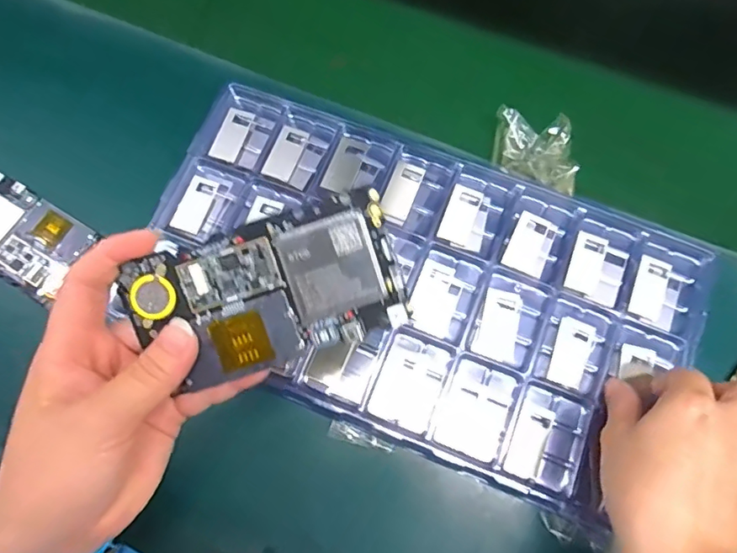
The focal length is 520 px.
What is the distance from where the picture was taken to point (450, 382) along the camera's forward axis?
34.6 centimetres

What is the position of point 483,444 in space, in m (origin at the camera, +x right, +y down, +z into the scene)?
(0.076, 0.111, 0.341)

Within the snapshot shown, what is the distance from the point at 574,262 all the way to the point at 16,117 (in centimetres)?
54.5

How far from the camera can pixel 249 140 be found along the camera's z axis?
40.3cm

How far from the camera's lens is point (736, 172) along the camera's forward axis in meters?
0.597

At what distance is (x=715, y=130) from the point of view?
0.611 meters

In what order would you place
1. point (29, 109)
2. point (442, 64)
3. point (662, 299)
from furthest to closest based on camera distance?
point (442, 64), point (29, 109), point (662, 299)

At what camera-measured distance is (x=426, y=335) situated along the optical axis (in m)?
0.355

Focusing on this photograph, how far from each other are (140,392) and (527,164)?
31.5cm

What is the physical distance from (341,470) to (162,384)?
0.544 feet

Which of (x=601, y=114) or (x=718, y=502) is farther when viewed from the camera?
(x=601, y=114)

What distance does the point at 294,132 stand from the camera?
1.312 ft

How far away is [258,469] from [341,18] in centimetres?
44.0

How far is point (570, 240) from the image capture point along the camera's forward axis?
36.9cm

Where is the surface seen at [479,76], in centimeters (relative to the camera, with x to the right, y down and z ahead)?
(13.8, -24.9, 64.3)

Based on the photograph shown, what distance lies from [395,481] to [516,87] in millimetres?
517

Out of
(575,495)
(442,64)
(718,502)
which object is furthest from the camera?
(442,64)

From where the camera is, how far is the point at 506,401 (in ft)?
1.139

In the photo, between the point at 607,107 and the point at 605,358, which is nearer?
the point at 605,358

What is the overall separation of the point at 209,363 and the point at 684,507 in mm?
236

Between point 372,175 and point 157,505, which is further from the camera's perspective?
point 372,175

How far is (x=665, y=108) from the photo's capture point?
638 mm

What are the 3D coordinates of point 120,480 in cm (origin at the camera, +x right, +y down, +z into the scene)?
(-10.5, 8.6, 21.8)
